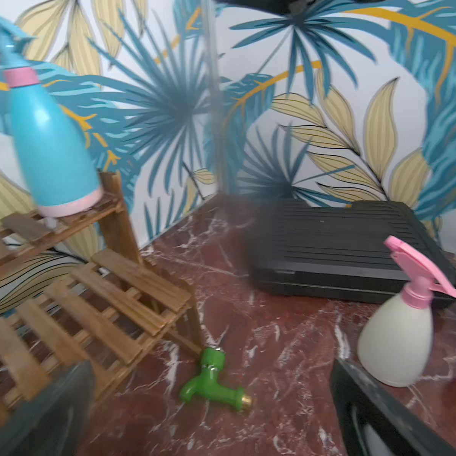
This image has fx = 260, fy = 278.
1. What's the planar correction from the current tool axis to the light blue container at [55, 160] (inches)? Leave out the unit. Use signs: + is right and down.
(-6.9, -0.8)
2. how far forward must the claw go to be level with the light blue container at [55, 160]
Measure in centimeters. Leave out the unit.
22.7
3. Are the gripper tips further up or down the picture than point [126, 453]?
up
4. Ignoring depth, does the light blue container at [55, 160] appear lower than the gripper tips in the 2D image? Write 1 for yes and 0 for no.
0
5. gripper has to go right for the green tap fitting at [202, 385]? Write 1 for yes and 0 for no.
0
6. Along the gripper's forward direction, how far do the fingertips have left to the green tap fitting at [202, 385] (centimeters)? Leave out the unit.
18.2
